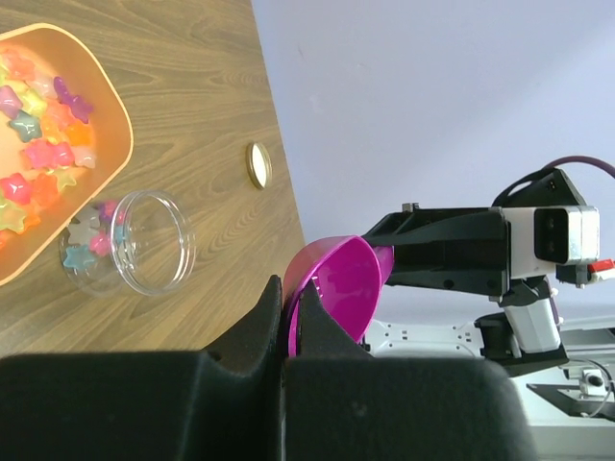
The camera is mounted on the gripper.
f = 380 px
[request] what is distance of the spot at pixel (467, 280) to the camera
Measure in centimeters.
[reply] Roughly 30.6 centimeters.
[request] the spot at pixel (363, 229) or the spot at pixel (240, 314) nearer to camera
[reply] I'd say the spot at pixel (240, 314).
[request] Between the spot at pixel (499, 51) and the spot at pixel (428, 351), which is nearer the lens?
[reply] It looks like the spot at pixel (428, 351) is nearer.
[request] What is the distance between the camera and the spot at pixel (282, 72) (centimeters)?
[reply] Its depth is about 82.2 centimeters.
